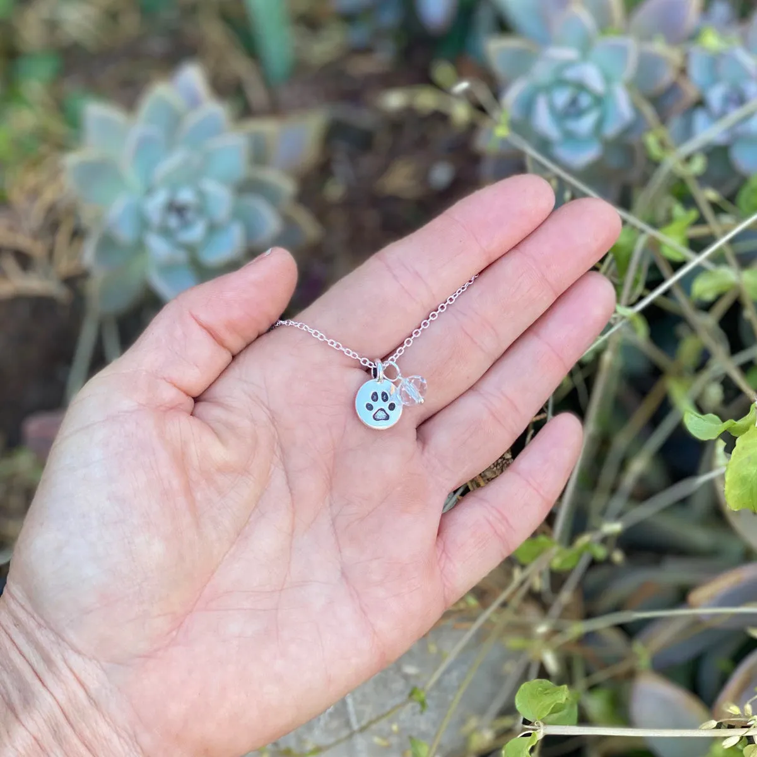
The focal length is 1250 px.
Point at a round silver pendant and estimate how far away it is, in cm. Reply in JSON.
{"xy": [378, 404], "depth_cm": 31.4}
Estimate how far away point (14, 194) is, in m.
0.448
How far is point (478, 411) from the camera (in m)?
0.315
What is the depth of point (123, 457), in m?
0.292
